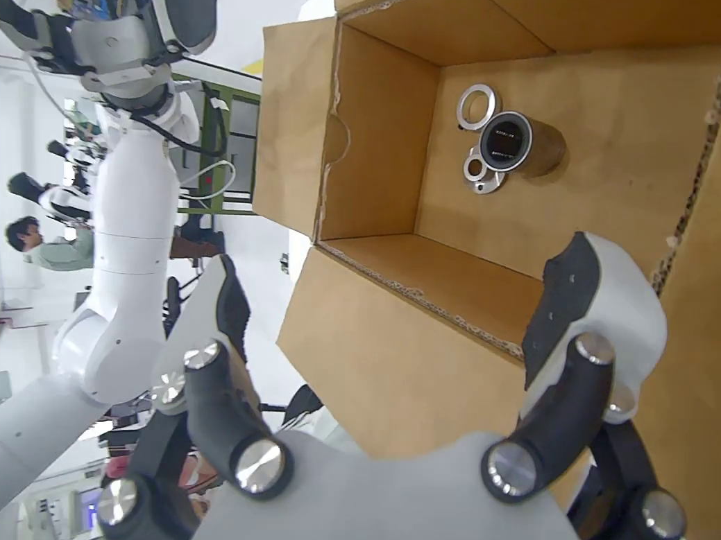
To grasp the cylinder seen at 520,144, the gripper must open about 44 mm.
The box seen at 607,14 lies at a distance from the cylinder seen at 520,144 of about 106 mm.
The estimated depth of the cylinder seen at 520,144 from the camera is 278 mm.
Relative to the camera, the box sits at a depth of 213 mm.
